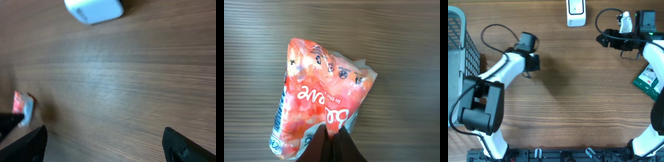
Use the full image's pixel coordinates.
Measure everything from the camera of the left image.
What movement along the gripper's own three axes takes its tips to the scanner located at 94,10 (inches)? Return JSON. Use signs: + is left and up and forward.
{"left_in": 0.7, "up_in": 3.0, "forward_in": 7.6}
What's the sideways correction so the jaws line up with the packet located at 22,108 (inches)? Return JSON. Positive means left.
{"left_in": 7.9}
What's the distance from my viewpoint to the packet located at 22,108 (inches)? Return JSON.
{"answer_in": 13.8}
